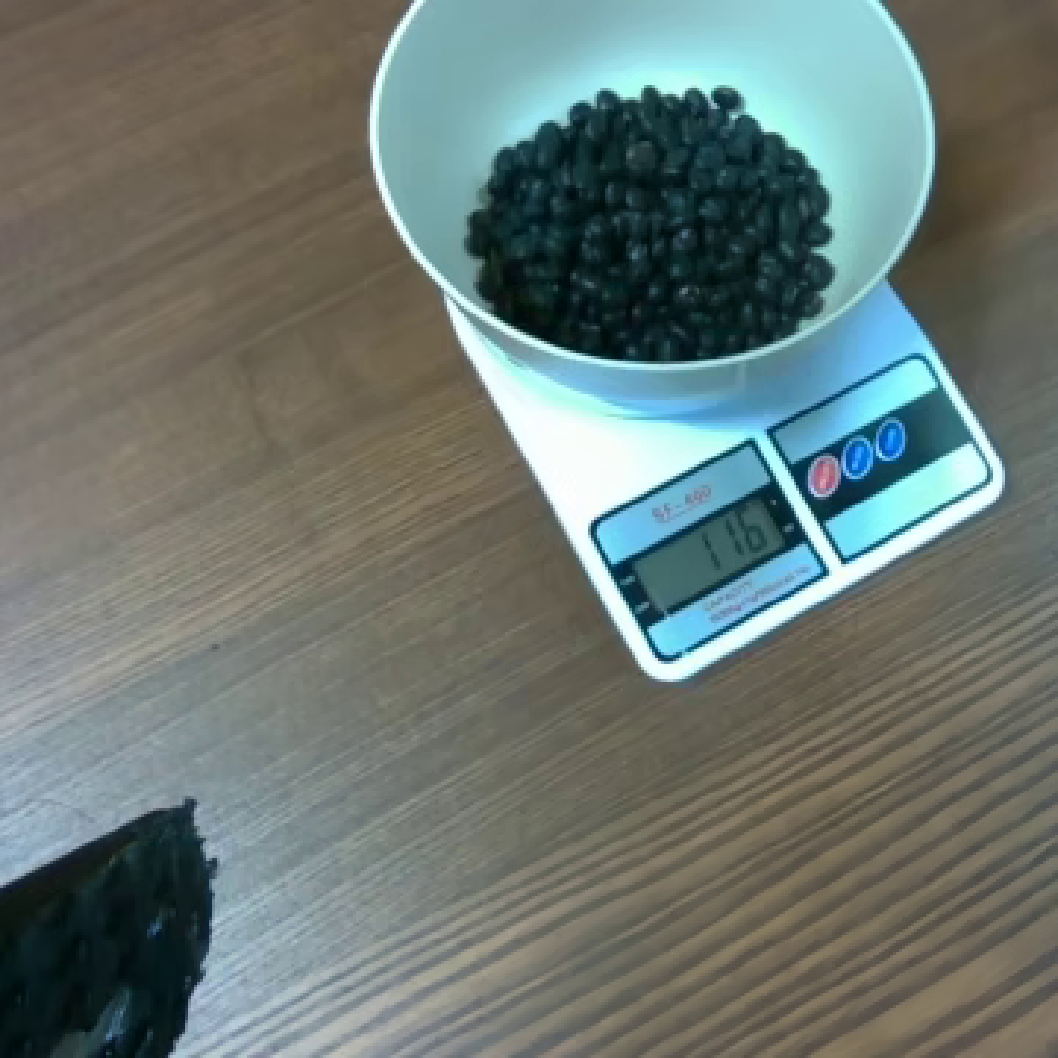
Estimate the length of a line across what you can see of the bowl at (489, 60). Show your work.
Physical size ~ 15.7 cm
Edge pixels: (386, 208), (924, 208)
Apparent size = 924 - 386 = 538 px
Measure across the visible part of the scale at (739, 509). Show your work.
Physical size ~ 15.0 cm
Edge pixels: (550, 501), (908, 308)
Apparent size = sqrt((908 - 550)**2 + (501 - 308)**2) = 407 px
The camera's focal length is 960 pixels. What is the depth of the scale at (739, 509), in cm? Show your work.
Depth = focal length * physical size / apparent size = 960 * 15.0 / 407 = 35.4 cm
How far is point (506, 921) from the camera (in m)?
0.313
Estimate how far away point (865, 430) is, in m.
0.345
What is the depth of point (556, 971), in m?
0.310
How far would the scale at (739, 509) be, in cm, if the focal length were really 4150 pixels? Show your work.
Depth = focal length * physical size / apparent size = 4150 * 15.0 / 407 = 152.9 cm
